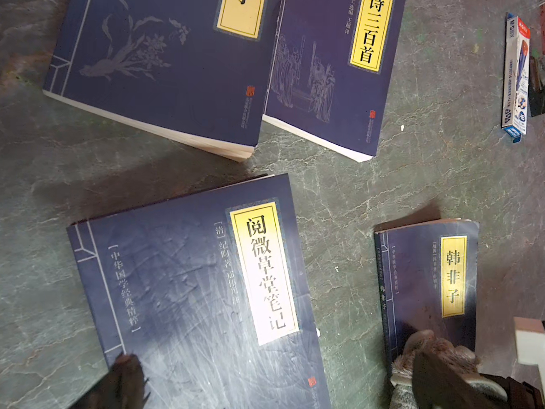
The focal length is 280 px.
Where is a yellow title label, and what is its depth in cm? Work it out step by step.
Position in the image: (255, 222)
Opposite edges: (252, 207), (280, 336)
Apparent size = √((280 − 252)² + (336 − 207)²) = 132 px
True size ≈ 8.8 cm
Distance = focal length × true size ÷ apparent size = 280 × 8.8 ÷ 132 = 18.7 cm
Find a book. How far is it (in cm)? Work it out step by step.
Position in the image: (191, 265)
Opposite edges: (105, 356), (311, 306)
Apparent size = √((311 − 105)² + (356 − 306)²) = 212 px
True size ≈ 12.6 cm
Distance = focal length × true size ÷ apparent size = 280 × 12.6 ÷ 212 = 16.6 cm
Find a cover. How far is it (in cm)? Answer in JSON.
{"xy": [163, 51], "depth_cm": 19.0}
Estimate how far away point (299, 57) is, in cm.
25.8
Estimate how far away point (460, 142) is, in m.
0.397
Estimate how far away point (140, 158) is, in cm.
19.5
